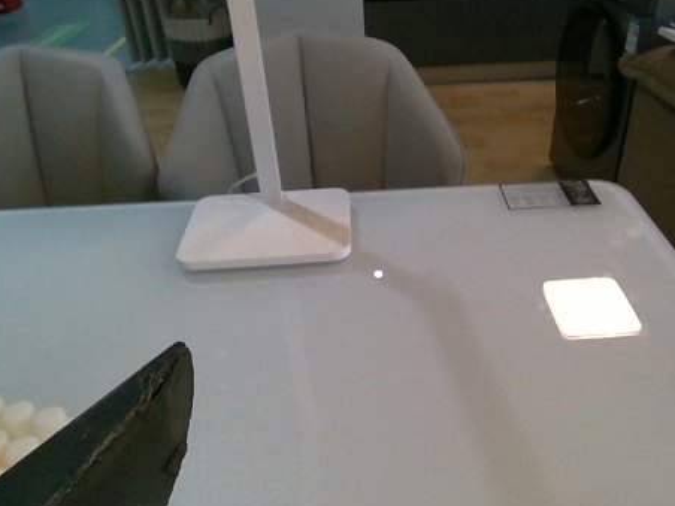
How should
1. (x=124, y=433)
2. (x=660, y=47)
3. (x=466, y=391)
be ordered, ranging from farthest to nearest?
(x=660, y=47), (x=466, y=391), (x=124, y=433)

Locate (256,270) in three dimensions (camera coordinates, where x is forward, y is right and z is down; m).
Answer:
(0.774, -0.102, 0.022)

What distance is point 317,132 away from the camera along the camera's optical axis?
1.106 m

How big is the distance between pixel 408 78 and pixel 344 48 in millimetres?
125

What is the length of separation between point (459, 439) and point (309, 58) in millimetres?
751

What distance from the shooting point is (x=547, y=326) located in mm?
643

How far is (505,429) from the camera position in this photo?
0.533 meters

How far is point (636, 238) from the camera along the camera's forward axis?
773 mm

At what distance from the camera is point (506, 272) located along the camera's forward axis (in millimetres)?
730

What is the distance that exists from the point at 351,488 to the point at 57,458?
0.459 metres

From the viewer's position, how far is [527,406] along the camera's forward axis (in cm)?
55.2

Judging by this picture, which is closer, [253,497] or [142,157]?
[253,497]

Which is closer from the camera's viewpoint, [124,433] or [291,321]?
[124,433]

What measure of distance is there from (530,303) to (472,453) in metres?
0.226

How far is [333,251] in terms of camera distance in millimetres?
762

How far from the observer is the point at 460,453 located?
0.516 m

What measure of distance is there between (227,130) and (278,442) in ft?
2.049

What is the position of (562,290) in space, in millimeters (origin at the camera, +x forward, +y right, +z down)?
(694, 269, 45)

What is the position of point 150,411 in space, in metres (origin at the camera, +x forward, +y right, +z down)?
(0.085, -0.026, 0.022)

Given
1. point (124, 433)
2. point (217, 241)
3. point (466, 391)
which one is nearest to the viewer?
point (124, 433)

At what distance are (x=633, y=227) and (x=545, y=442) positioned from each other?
0.413 meters

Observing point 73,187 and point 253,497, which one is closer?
point 253,497

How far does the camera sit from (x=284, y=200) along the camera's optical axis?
34.65 inches
